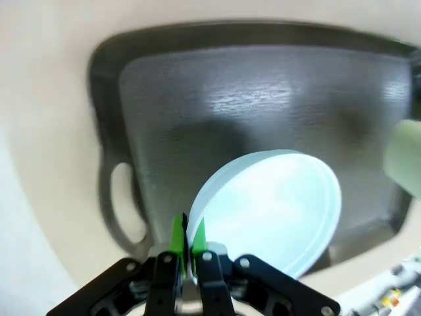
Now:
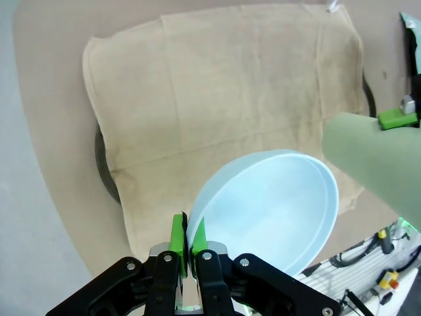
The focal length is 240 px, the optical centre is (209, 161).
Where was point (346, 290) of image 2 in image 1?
[352, 310]
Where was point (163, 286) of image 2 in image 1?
on the gripper
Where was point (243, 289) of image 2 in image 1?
on the gripper
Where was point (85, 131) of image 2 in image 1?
[82, 155]
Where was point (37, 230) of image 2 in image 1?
[27, 260]
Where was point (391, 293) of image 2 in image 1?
[390, 309]
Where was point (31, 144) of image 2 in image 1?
[13, 164]
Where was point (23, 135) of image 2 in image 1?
[2, 152]
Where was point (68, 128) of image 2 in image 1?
[60, 148]
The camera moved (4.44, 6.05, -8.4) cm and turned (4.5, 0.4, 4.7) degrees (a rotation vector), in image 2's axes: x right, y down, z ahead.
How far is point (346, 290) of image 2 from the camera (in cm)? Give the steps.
Same point in image 1: (352, 310)
Lens distortion: too large to triangulate
Depth ≈ 61.0 cm
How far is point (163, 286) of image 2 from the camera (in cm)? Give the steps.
Same point in image 1: it moves with the camera, so can't triangulate
Depth ≈ 8.8 cm
